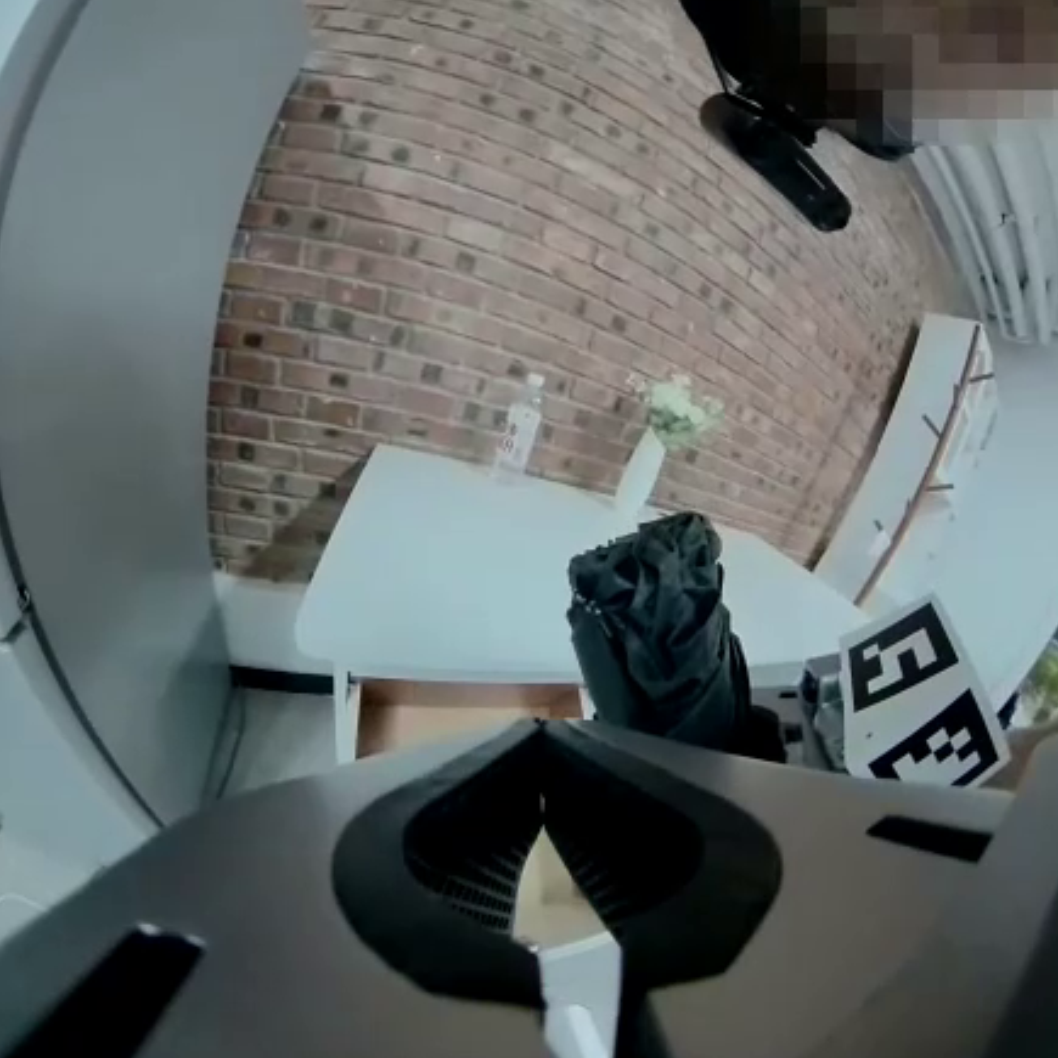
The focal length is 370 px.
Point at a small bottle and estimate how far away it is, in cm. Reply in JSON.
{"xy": [516, 443], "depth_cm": 69.5}
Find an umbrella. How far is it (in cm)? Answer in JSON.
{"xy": [662, 662], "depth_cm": 15.1}
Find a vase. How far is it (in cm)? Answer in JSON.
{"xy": [640, 473], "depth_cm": 78.8}
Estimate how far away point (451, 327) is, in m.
0.67
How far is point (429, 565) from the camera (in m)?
0.39
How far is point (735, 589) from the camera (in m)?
0.65
